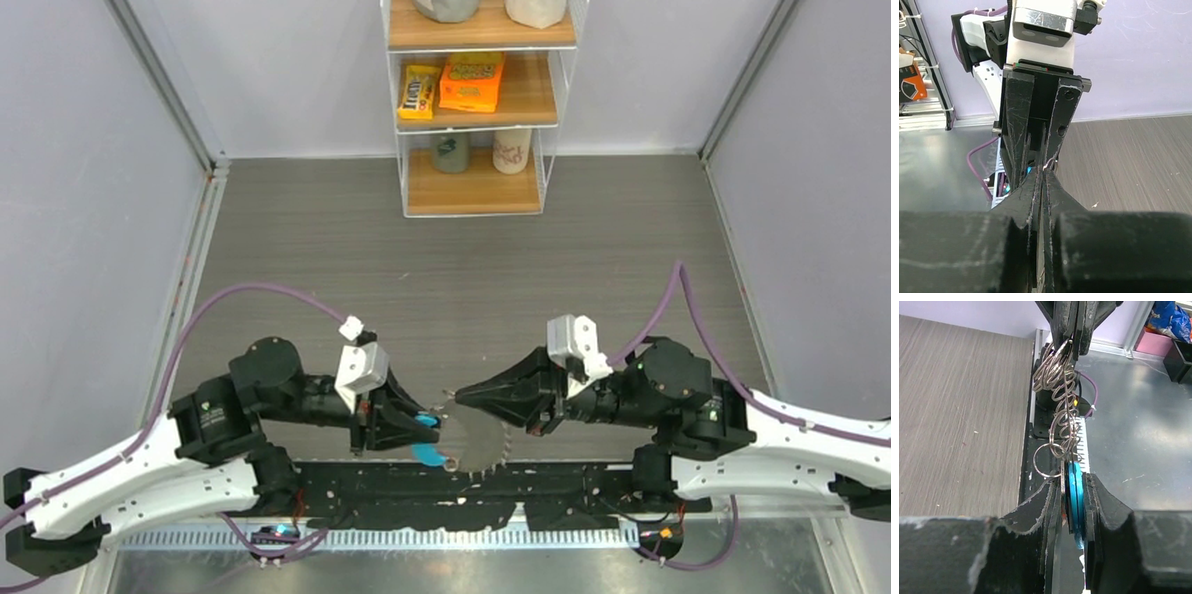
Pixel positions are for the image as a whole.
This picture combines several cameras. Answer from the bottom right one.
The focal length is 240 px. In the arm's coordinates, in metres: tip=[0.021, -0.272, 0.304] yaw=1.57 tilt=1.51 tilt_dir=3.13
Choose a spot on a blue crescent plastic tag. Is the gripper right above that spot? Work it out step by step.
Blue crescent plastic tag: at (1074, 502)
Where the gripper would land: (1037, 565)
Gap right in the picture: about -0.006 m (as if seen from straight overhead; perspective puts the point's pixel right of the landing spot)
Gap up in the picture: about -0.029 m (as if seen from straight overhead; perspective puts the point's pixel above the landing spot)
Picture right, in the arm's axes = (cos(yaw), sin(yaw)) = (cos(1.57), sin(1.57)) = (0.001, 1.000)
Picture up, in the arm's axes = (-sin(yaw), cos(yaw)) = (-1.000, 0.001)
Move = gap right * picture right + gap up * picture up = -0.006 * (0.001, 1.000) + (-0.029) * (-1.000, 0.001) = (0.029, -0.006) m
Goal = tip + move = (0.021, -0.272) + (0.029, -0.006) = (0.050, -0.278) m
Distance to move = sqrt(0.029^2 + (-0.006)^2) = 0.030 m
Lined up (within 0.02 m)? 0.030 >= 0.02, so no
